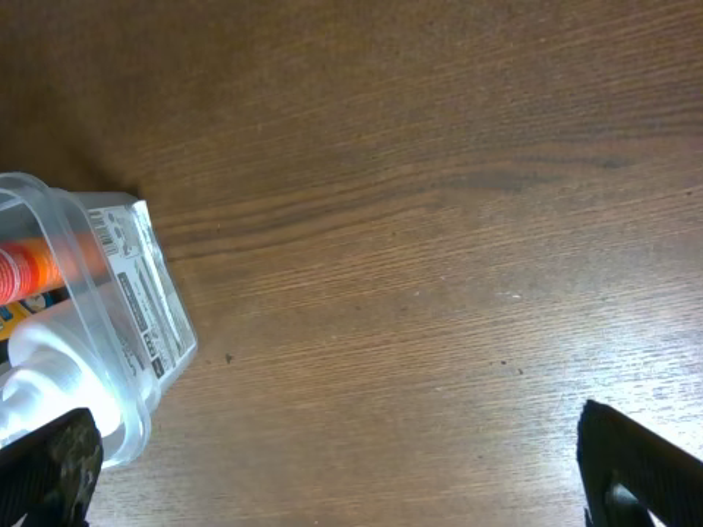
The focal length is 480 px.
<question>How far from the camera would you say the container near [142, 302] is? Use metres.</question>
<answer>Roughly 0.24 metres</answer>
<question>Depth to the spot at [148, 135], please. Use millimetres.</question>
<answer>Roughly 273 millimetres</answer>
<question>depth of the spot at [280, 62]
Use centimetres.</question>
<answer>Roughly 26 centimetres</answer>
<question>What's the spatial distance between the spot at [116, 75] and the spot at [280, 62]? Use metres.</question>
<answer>Roughly 0.10 metres</answer>
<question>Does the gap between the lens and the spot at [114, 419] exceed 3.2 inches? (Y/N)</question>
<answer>Y</answer>
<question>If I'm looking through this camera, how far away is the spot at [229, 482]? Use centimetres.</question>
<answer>Roughly 32 centimetres</answer>
